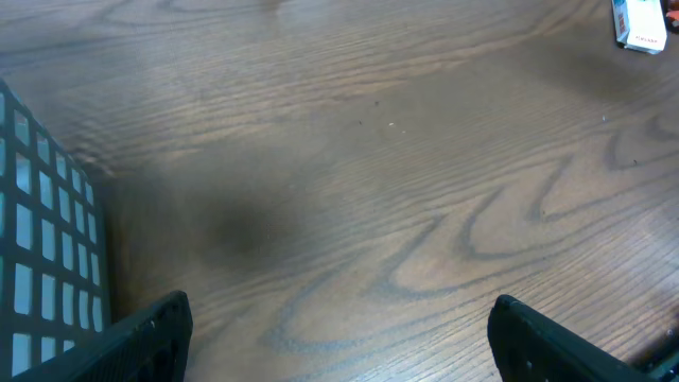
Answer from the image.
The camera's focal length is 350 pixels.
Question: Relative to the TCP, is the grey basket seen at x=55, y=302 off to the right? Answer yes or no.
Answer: No.

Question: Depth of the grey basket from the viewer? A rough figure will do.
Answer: 8 inches.

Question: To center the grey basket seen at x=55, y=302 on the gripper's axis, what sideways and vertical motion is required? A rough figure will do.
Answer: Left by 7 inches, then down by 3 inches.

